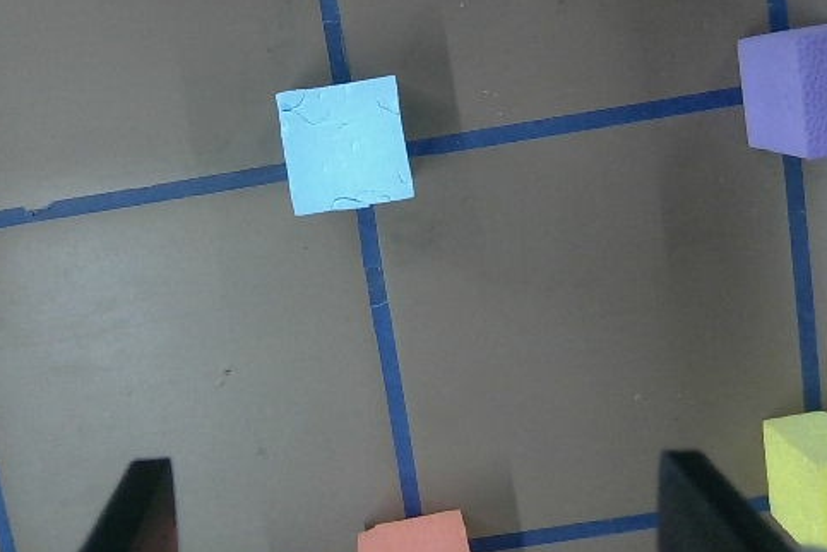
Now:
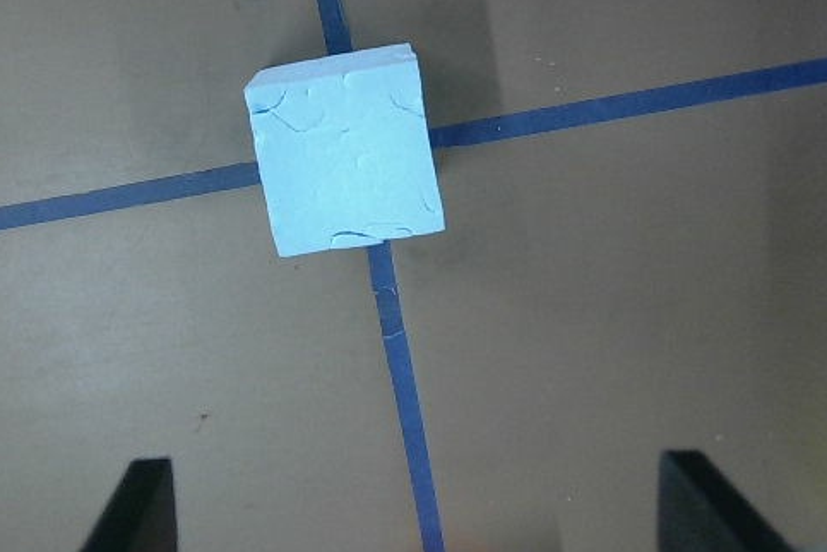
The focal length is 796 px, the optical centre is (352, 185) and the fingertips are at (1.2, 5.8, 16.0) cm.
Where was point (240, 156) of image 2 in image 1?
[267, 160]
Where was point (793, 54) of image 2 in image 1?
[671, 90]
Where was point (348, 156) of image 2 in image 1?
[346, 142]
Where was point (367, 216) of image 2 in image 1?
[359, 186]
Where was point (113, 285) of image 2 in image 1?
[165, 259]
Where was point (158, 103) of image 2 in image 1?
[208, 120]
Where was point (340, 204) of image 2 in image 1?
[340, 177]
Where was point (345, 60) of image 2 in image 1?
[346, 84]
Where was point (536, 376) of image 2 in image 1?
[491, 341]
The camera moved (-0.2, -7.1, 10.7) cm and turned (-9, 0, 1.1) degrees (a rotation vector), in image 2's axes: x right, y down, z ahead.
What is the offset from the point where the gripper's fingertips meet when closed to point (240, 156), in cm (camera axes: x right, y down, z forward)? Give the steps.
Match in image 1: (267, 160)
Lens distortion: small
Corrected for the turn = (267, 160) rotated by (9, 0, -1.1) degrees = (264, 35)
Disparity in y = 35 - 156 = -121 px
Pixels from centre = 35 - 185 = -150 px
Depth = (focal length · move down - pixels from centre · move ahead) / disparity = (796 · (-7.1) - (-150) · 10.7) / (-121) = (-5651.6 - (-1605)) / (-121) = -4046.6 / (-121) = 33.4 cm
Right of the camera = (x - centre x) · depth / focal length = (240 - 352) · 33.4 / 796 = -4.7 cm
Down from the camera = (y - centre y) · depth / focal length = (156 - 185) · 33.4 / 796 = -1.2 cm
Offset = (right, down, depth) - fingertips = (-4.7, -1.2, 33.4) - (1.2, 5.8, 16.0) = (-5.9, -7.0, 17.4) cm
If I closed now, would that point be between the fingertips? no
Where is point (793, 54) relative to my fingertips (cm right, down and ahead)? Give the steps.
Match in image 1: (671, 90)
Lens distortion: small
Corrected for the turn = (671, 90) rotated by (9, 0, -1.1) degrees = (678, -47)
Disparity in x = 678 - 793 = -115 px
Pixels from centre = 678 - 352 = 326 px
Depth = (focal length · move right - pixels from centre · move ahead) / disparity = (796 · (-0.2) - 326 · 10.7) / (-115) = (-159.2 - 3488.2) / (-115) = -3647.4 / (-115) = 31.7 cm
Right of the camera = (x - centre x) · depth / focal length = (793 - 352) · 31.7 / 796 = 17.6 cm
Down from the camera = (y - centre y) · depth / focal length = (54 - 185) · 31.7 / 796 = -5.2 cm
Offset = (right, down, depth) - fingertips = (17.6, -5.2, 31.7) - (1.2, 5.8, 16.0) = (16.4, -11.0, 15.7) cm
If I closed now, would that point be between the fingertips? no
